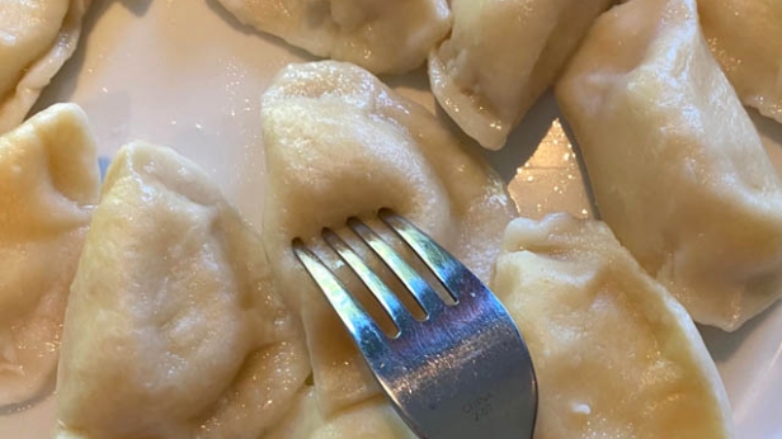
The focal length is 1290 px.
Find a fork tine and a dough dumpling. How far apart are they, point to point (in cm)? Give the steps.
Fork tine: at (342, 301), depth: about 26.7 cm
Dough dumpling: at (612, 407), depth: about 28.0 cm
Gap across the image: about 6.2 cm
Depth gap = 28.0 - 26.7 = 1.3 cm
Distance = sqrt(gap across the image^2 + depth gap^2) = sqrt(6.2^2 + 1.3^2) = 6.3 cm
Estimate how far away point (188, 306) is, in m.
0.280
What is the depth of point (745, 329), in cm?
29.1
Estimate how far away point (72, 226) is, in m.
0.296
